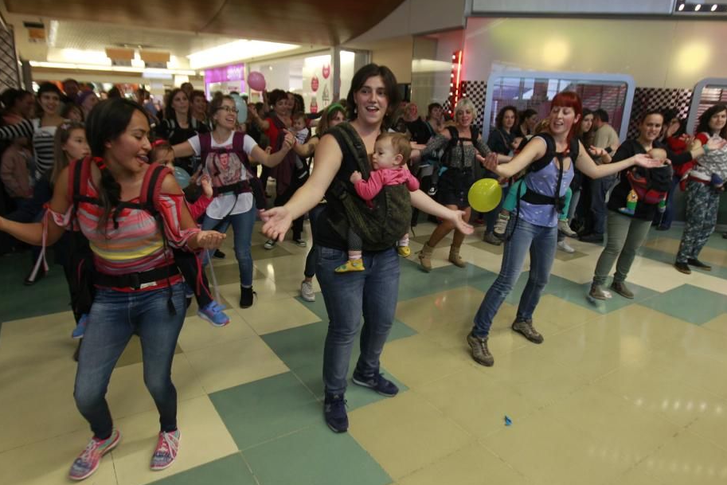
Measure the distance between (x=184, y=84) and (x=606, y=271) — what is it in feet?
18.0

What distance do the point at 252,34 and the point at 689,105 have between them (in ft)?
33.6

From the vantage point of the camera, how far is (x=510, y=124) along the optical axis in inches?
259

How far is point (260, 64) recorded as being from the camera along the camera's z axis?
18651 millimetres

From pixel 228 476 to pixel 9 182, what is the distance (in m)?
4.66

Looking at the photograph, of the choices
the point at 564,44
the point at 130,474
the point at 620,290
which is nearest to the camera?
the point at 130,474

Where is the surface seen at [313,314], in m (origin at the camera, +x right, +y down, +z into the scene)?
(-0.45, 0.64, 4.04)

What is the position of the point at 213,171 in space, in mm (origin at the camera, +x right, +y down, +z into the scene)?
(-1199, -564, 3609)

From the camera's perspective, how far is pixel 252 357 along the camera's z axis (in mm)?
3306

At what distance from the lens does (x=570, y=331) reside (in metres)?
3.90

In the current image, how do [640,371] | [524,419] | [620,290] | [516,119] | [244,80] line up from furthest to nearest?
1. [244,80]
2. [516,119]
3. [620,290]
4. [640,371]
5. [524,419]

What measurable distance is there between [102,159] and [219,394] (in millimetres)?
1673

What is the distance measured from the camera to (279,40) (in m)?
12.7

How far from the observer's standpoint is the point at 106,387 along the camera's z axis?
80.0 inches

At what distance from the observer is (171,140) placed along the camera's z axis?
4965 millimetres

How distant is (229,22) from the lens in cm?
1131

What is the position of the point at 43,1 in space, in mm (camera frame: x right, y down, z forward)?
(-6694, -5044, 9441)

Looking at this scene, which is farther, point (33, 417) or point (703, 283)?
point (703, 283)

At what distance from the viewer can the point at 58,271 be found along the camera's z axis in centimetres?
481

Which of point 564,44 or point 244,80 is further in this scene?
point 244,80

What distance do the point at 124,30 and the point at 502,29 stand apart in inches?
475

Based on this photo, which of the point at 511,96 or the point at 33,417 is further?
the point at 511,96

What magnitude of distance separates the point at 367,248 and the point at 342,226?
170mm
